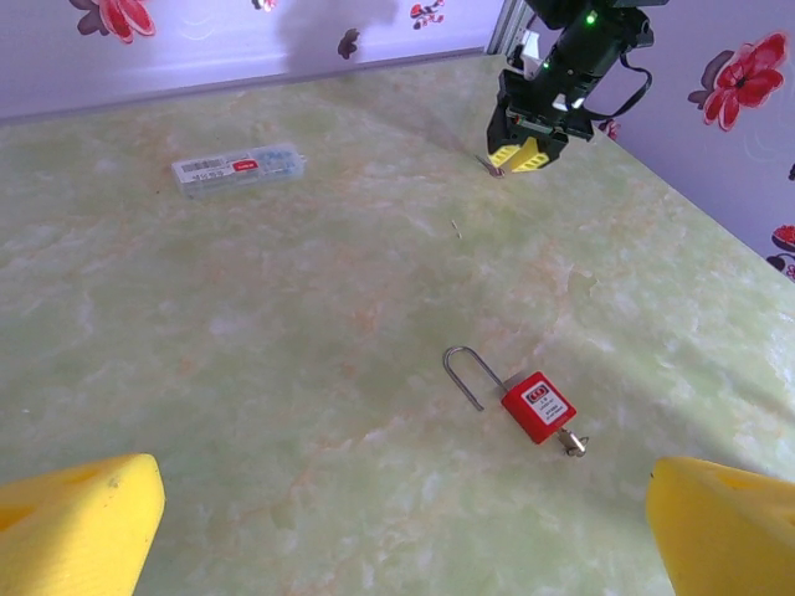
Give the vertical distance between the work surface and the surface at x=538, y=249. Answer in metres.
~0.000 meters
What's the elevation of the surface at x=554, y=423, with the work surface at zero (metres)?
~0.021 meters
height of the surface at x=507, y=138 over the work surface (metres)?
~0.079 meters
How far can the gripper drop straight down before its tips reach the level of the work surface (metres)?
~0.252 meters
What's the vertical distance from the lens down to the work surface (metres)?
~0.343 meters
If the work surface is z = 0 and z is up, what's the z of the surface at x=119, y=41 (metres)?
~0.053 meters
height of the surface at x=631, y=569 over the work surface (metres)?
~0.000 meters
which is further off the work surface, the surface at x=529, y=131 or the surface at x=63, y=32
The surface at x=529, y=131
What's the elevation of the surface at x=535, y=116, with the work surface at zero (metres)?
~0.109 meters
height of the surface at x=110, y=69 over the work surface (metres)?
~0.025 meters
